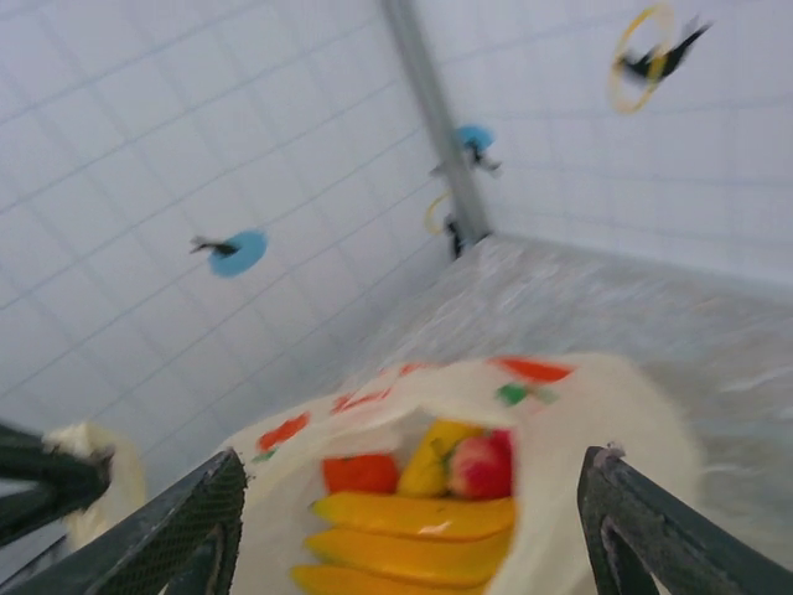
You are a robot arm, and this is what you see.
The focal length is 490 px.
Question: Which way is the strawberry located at [480, 465] from the gripper, left or right?
Answer: Right.

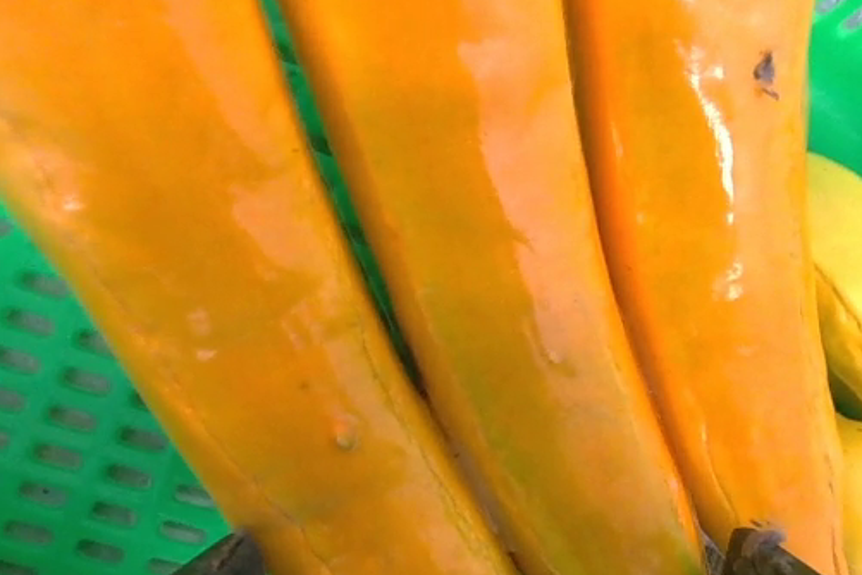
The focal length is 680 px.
Question: Which way is the green basket located at [61, 503] from the gripper, left or right?
Answer: Left.

